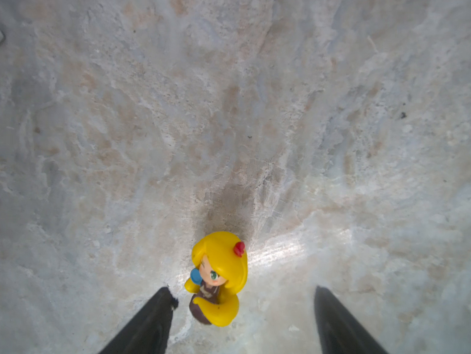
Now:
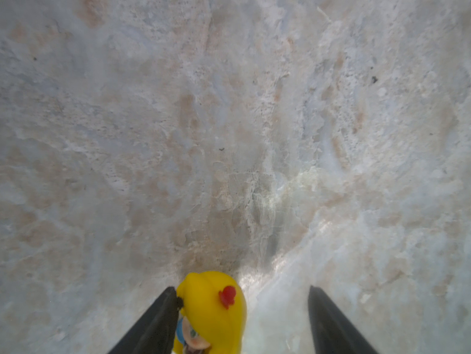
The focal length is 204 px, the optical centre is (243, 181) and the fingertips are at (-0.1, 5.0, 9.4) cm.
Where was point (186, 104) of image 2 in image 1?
[232, 93]
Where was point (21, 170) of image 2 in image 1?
[109, 110]
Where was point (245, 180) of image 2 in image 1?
[261, 167]
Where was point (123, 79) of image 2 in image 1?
[190, 61]
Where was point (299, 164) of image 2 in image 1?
[309, 169]
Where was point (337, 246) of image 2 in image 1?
[322, 246]
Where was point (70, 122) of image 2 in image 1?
[146, 84]
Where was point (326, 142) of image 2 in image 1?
[339, 157]
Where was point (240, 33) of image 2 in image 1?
[291, 45]
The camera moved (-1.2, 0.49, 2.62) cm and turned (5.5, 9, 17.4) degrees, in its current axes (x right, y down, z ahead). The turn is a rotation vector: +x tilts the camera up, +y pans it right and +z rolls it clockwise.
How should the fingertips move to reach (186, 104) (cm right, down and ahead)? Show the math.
In image 1: (232, 93)
Lens distortion: small, but non-square pixels can throw off triangulation
Depth ≈ 10.8 cm
Right of the camera ≈ -3.0 cm
Down from the camera ≈ -3.8 cm
Offset = (right, down, depth) - fingertips = (-3.0, -3.8, 10.8) - (-0.1, 5.0, 9.4) = (-2.9, -8.8, 1.4) cm
Between the fingers? no
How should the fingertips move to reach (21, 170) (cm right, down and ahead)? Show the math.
In image 1: (109, 110)
Lens distortion: small, but non-square pixels can throw off triangulation
Depth ≈ 10.2 cm
Right of the camera = (x - centre x) × depth / focal length = (21 - 243) × 10.2 / 204 = -11.1 cm
Down from the camera = (y - centre y) × depth / focal length = (170 - 181) × 10.2 / 204 = -0.5 cm
Offset = (right, down, depth) - fingertips = (-11.1, -0.5, 10.2) - (-0.1, 5.0, 9.4) = (-11.0, -5.5, 0.8) cm
Between the fingers? no
